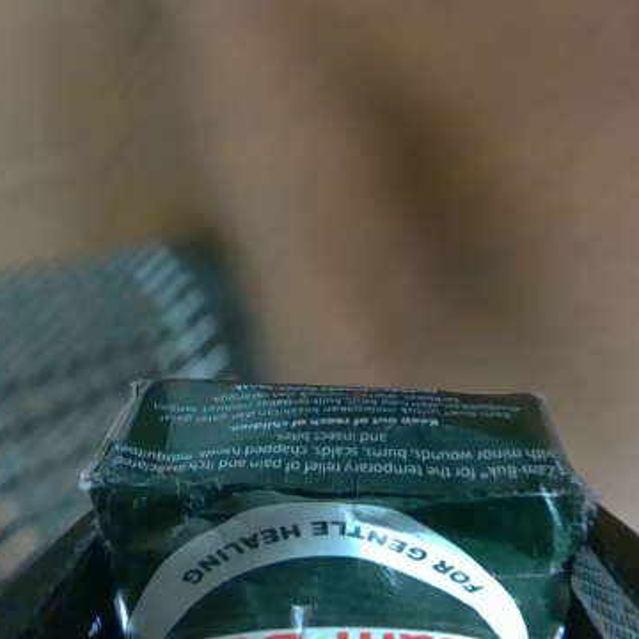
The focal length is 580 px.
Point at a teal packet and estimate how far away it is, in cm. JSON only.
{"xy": [323, 512], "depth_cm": 6.5}
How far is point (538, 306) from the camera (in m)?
0.193
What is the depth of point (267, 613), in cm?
7.0
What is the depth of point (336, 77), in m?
0.248
